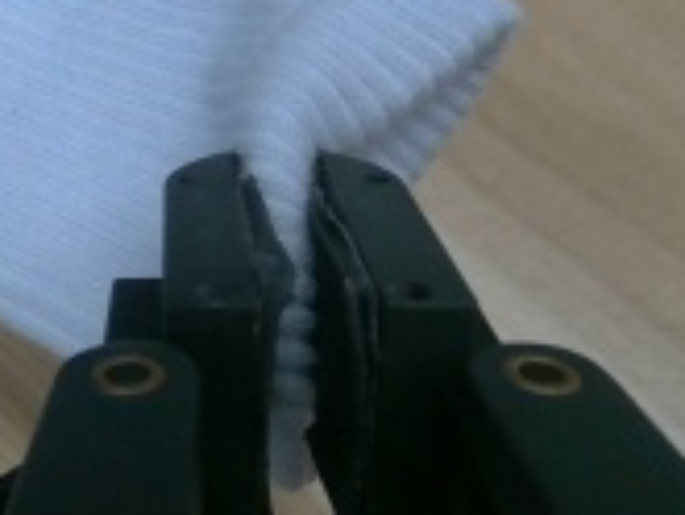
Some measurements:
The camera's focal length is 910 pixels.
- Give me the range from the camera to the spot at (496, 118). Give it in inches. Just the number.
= 7.0
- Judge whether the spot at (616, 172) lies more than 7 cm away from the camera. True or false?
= true
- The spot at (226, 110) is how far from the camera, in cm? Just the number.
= 13.5
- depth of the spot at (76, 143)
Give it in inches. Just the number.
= 5.3
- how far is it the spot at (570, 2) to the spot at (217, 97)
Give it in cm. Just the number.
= 8.8
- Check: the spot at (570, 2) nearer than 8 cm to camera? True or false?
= false
